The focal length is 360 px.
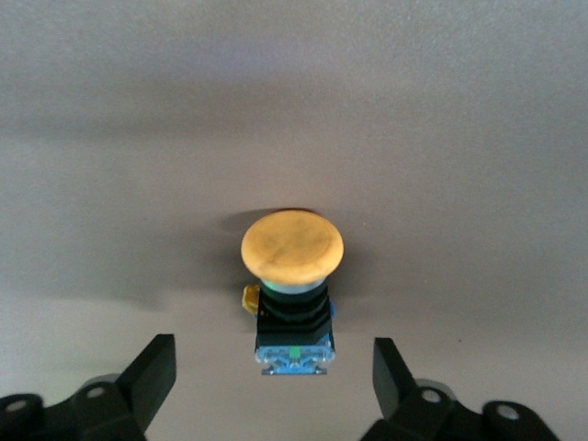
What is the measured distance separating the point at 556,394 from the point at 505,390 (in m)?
0.037

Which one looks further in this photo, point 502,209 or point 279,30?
point 502,209

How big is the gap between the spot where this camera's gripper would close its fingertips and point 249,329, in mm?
35

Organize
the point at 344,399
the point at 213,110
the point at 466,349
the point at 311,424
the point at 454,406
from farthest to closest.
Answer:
1. the point at 311,424
2. the point at 344,399
3. the point at 466,349
4. the point at 213,110
5. the point at 454,406

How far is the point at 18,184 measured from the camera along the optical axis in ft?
0.463

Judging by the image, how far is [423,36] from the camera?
0.371 feet

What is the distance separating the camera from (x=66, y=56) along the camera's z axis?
0.115 m

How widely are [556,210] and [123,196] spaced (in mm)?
184

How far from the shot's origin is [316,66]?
0.118 m

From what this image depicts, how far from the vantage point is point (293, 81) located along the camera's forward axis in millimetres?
121

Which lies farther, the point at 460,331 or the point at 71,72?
the point at 460,331

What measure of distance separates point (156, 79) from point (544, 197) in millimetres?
159

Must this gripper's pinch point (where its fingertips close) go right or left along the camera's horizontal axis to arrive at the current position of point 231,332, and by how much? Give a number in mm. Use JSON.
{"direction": "left", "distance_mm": 26}

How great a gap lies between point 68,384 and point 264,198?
0.189m

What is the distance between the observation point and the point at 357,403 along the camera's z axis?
24.2 cm

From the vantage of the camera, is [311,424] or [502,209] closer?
[502,209]

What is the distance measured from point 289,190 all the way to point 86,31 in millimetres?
86

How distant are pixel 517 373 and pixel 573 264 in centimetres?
9.3

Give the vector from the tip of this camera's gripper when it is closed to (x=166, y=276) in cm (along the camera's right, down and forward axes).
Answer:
(-5.2, -3.7, 0.7)

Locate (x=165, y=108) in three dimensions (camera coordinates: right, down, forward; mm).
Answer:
(-46, -41, 125)

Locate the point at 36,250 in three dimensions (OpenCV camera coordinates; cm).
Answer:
(-11.9, 1.2, 16.1)

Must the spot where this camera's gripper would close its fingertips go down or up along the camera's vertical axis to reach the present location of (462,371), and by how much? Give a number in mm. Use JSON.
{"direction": "down", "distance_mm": 30}

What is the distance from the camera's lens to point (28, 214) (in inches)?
5.89

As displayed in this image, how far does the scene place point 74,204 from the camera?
0.147 m

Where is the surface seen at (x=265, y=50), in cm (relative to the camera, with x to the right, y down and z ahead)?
(-1.0, -5.6, 11.5)

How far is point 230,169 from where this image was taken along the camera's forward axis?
5.49 inches

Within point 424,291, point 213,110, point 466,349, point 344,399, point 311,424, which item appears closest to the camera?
point 213,110
